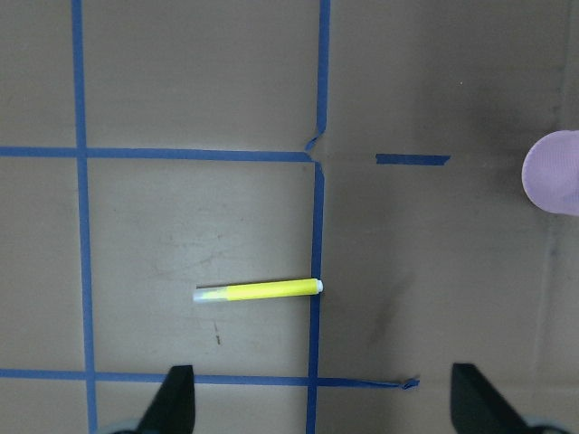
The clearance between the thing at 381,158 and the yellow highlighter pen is 13.0 cm.
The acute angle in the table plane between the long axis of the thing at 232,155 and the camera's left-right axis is 1°.
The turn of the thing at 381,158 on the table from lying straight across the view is 0°.
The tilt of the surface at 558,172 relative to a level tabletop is 60°.
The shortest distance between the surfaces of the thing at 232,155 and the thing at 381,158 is 6.5 cm.
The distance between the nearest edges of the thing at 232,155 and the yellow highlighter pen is 11.8 cm.
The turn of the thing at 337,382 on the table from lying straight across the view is 0°.
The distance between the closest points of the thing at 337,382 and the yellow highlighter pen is 9.8 cm.
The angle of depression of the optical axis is 83°.
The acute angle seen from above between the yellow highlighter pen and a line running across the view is 6°.
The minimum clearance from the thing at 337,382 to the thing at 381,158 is 22.7 cm.
